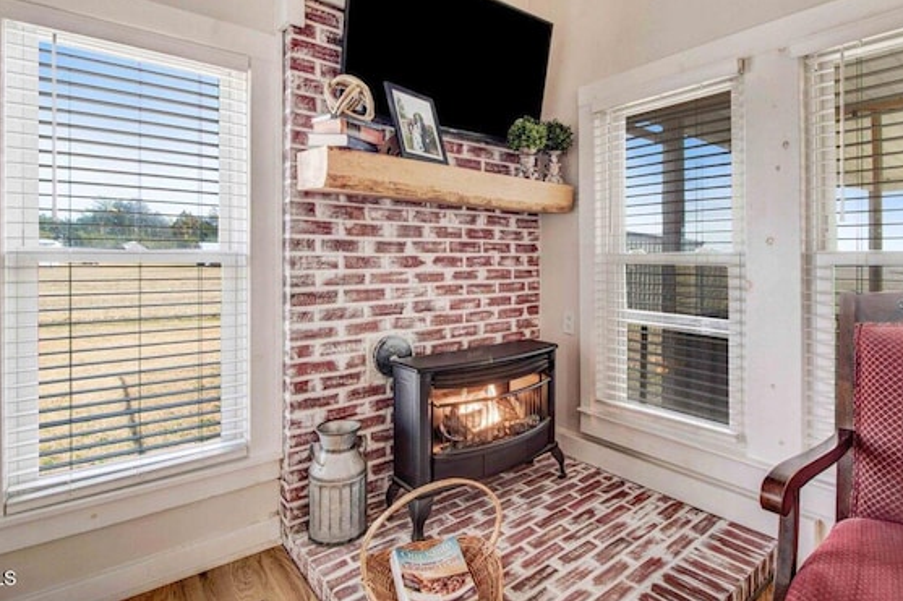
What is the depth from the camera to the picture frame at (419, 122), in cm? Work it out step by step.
Opposite edges: (385, 82), (445, 164)
Real size parallel to the image plane ≈ 46.3 cm
Size in pixels = √((445 − 385)² + (164 − 82)²) = 102 px
Focal length ≈ 510 px
Distance = focal length × real size / size in pixels = 510 × 46.3 / 102 = 231.5 cm
